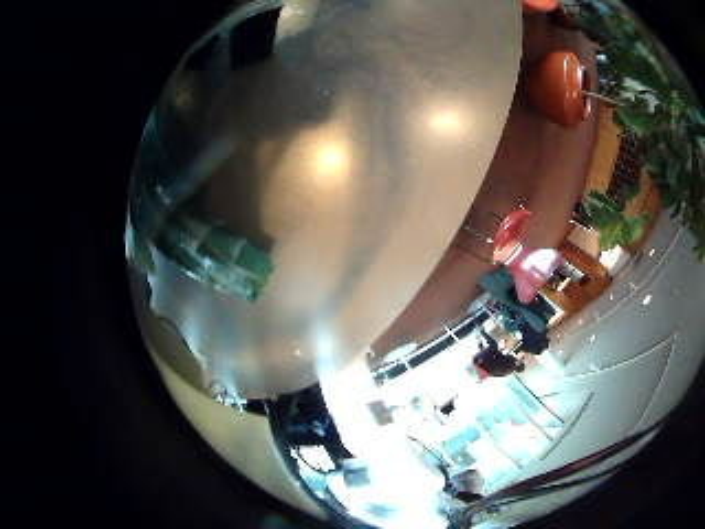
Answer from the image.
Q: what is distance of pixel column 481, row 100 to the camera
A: roughly 77 millimeters
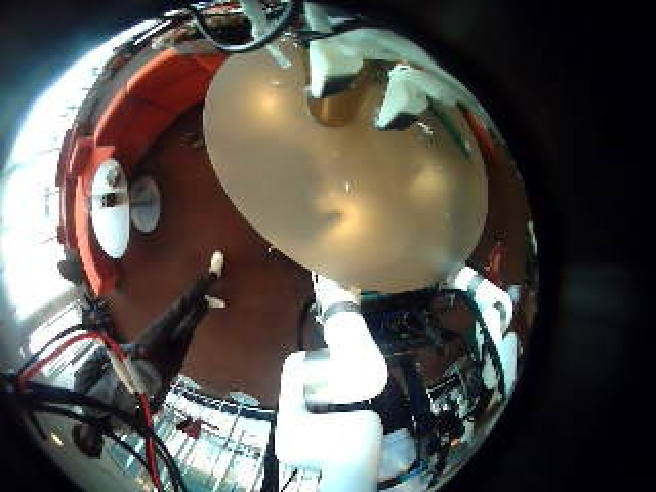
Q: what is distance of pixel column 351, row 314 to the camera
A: roughly 276 millimeters
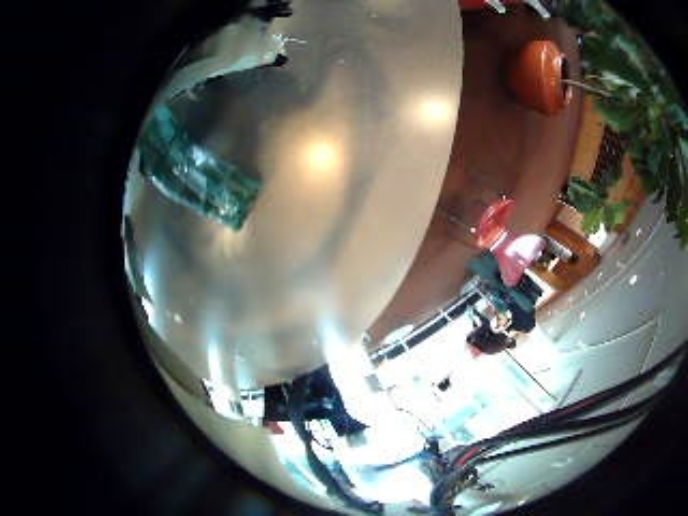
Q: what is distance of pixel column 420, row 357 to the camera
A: roughly 2906 millimeters
